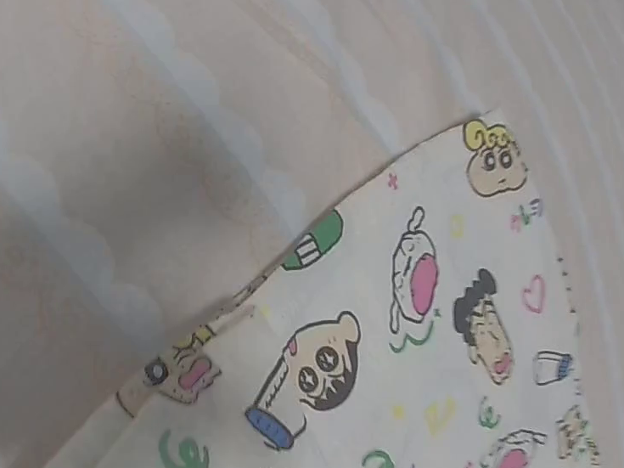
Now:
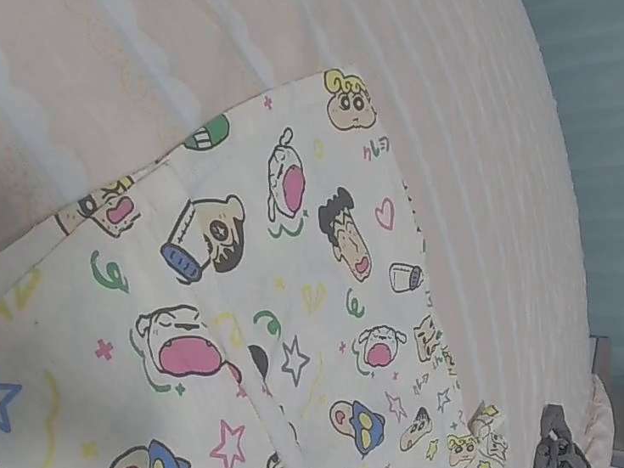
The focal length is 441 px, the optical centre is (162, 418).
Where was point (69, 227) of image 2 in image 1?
[133, 406]
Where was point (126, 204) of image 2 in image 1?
[204, 363]
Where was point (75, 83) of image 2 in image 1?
[143, 199]
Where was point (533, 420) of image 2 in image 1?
out of view
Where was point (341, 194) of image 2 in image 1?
[482, 277]
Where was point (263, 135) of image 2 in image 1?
[387, 224]
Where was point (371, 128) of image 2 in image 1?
[521, 190]
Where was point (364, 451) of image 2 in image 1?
out of view
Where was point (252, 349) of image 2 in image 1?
out of view
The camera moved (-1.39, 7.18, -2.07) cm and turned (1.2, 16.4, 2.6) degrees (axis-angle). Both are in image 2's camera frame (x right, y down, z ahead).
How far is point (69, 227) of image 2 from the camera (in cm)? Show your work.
Same point in image 1: (133, 406)
Lens distortion: too large to triangulate
Depth: about 15.6 cm
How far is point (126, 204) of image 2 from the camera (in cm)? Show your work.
Same point in image 1: (204, 363)
Lens distortion: too large to triangulate
Depth: about 17.2 cm
